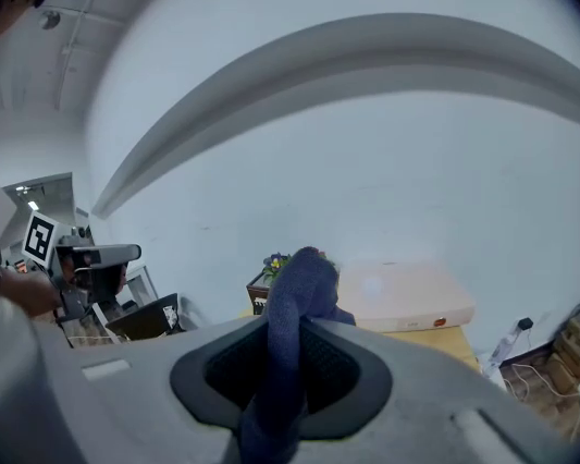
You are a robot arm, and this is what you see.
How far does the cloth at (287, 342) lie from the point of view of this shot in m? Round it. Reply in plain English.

Somewhere near 0.09 meters.

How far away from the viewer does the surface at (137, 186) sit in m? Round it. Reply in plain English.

0.89 meters or so.

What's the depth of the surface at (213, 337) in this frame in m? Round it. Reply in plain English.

About 0.07 meters.

